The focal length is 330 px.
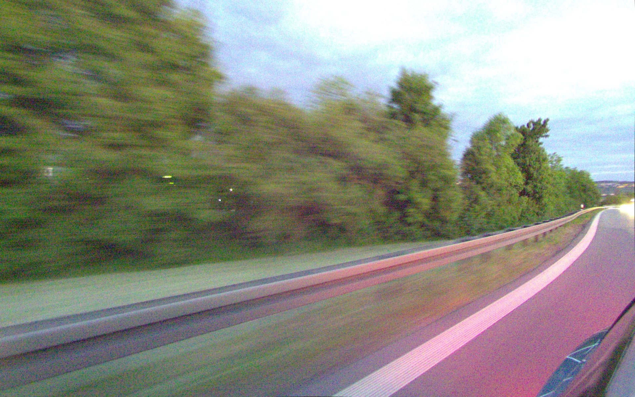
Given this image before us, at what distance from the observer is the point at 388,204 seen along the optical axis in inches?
660

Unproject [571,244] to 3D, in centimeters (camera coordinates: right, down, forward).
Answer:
(865, 160, 1101)

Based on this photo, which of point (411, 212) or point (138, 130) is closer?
point (138, 130)

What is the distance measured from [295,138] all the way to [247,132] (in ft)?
6.86

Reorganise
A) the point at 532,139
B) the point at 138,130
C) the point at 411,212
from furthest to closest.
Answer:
the point at 532,139, the point at 411,212, the point at 138,130

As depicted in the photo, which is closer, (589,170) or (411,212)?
(411,212)

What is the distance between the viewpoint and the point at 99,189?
11.6 meters

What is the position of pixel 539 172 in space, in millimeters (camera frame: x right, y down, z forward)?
(19102, -1825, 27764)

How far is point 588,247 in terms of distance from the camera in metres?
10.4

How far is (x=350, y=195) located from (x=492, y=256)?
5.01m

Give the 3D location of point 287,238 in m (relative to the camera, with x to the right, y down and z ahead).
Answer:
(-1.14, 1.86, 14.65)

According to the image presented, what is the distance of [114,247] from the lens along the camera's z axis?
12009 millimetres

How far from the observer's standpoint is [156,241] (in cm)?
1168

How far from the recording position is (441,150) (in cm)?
1618

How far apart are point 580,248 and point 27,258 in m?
16.4

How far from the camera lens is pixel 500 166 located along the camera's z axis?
22877 mm

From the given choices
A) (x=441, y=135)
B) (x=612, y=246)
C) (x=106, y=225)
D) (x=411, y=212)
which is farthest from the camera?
(x=411, y=212)

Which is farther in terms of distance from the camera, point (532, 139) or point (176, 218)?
point (532, 139)

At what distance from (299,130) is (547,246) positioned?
945 centimetres

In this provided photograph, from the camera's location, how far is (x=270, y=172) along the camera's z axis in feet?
39.9

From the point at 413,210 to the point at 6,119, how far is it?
1589 centimetres

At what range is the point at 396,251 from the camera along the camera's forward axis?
38.1ft

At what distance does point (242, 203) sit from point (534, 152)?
24959 mm
